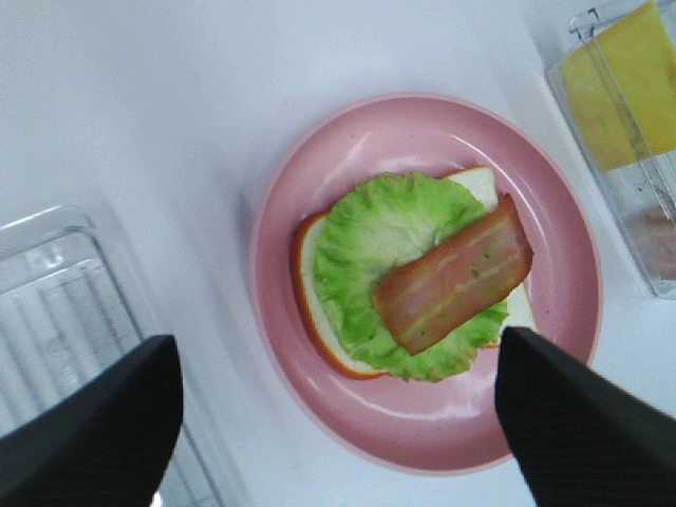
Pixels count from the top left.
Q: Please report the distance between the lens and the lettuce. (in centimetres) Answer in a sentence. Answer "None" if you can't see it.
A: By my estimate, the lettuce is 28.3 cm from the camera.
